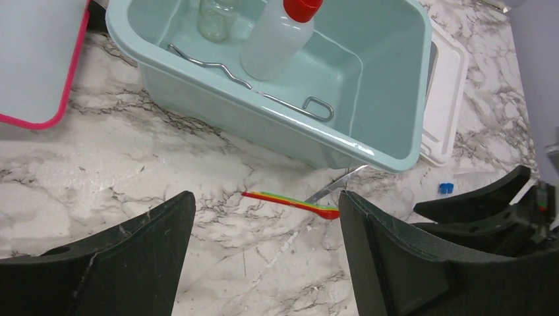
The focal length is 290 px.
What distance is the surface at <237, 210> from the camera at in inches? ~13.6 inches
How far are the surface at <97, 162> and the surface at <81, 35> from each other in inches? ~5.1 inches
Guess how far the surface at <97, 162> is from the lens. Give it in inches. ~11.5 inches
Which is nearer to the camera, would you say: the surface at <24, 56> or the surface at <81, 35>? the surface at <24, 56>
